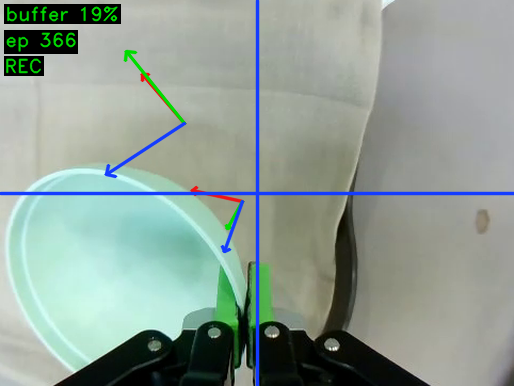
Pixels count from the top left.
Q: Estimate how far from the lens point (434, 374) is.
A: It's about 249 mm away.
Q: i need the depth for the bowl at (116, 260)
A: Looks like 162 mm.
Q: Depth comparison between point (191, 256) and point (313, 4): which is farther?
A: Point (313, 4), by depth.
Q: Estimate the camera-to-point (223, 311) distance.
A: Roughly 119 mm from the viewpoint.
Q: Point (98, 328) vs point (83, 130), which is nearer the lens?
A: Point (98, 328), I think.
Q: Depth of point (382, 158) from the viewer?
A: I'd say 210 mm.
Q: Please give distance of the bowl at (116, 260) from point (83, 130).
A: Close to 102 mm.
